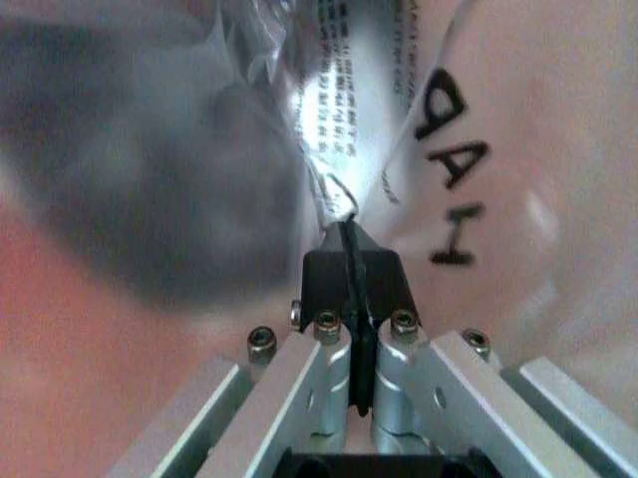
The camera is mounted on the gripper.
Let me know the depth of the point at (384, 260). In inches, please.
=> 5
